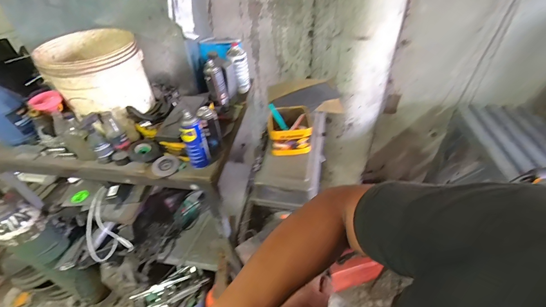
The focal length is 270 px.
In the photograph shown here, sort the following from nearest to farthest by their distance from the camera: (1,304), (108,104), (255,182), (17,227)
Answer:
(255,182) < (108,104) < (17,227) < (1,304)

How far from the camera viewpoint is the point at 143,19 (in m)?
1.010

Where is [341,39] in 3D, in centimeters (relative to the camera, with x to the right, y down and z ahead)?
(29.7, -49.9, 118.5)

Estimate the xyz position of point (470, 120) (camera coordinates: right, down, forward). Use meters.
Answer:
(0.814, -0.136, 1.120)

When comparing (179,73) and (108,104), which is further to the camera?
(179,73)

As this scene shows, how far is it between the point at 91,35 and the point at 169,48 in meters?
0.263

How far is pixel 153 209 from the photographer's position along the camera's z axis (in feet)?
4.789

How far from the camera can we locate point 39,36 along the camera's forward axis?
1056 mm

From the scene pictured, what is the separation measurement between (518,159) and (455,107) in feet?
1.057

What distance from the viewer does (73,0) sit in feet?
3.187

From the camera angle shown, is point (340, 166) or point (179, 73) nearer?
point (179, 73)

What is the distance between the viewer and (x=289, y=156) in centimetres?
78.2

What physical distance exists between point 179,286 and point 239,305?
4.103 ft

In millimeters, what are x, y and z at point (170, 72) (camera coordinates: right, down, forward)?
(-436, -347, 1155)

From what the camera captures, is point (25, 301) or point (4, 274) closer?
point (4, 274)

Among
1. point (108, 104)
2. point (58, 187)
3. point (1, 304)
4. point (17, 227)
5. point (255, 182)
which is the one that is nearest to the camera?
point (255, 182)

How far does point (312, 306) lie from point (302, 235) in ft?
0.623

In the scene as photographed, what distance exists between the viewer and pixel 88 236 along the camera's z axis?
120.3 centimetres

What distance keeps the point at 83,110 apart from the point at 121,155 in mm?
190

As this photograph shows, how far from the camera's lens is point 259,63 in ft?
4.992

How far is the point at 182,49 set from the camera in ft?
3.575

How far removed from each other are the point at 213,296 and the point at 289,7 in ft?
4.703

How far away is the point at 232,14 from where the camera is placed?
135.9 cm
